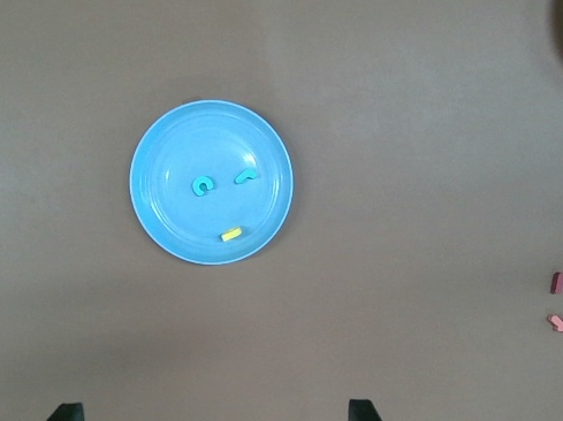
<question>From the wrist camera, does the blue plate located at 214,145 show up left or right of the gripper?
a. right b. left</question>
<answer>b</answer>
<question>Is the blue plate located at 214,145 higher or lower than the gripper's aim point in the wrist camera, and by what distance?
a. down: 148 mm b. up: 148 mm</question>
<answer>b</answer>
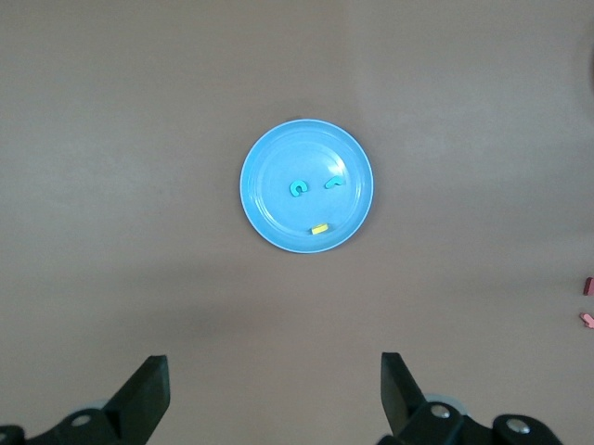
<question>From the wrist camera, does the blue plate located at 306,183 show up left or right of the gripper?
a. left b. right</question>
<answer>b</answer>
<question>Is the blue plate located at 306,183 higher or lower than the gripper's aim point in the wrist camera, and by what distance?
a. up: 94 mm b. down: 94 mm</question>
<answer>a</answer>
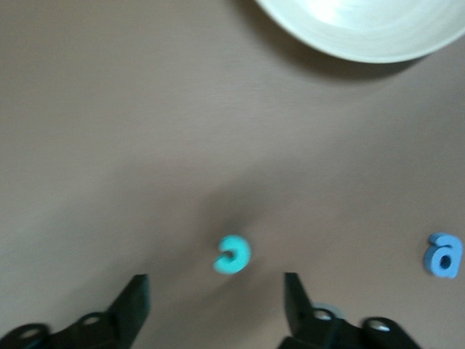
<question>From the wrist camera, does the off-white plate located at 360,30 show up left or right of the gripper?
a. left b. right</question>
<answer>b</answer>
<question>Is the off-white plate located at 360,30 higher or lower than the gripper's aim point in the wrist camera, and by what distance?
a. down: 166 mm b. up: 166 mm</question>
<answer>b</answer>
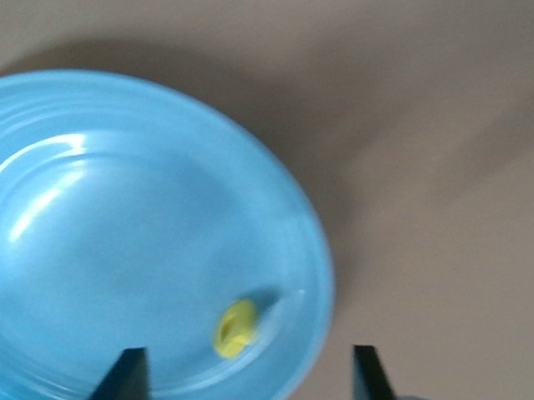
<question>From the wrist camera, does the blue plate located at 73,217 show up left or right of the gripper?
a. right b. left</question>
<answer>b</answer>
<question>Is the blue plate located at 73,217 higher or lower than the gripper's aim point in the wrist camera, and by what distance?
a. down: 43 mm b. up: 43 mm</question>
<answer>b</answer>
